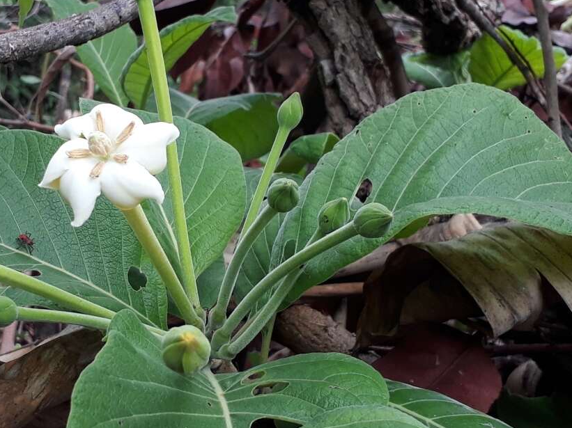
(1) real length of the white flower at pixel column 108, row 160?
Solution: Roughly 67 mm at its longest.
(2) From this vantage point, how far off is the white flower at pixel column 108, row 160?
Solution: About 488 mm from the camera.
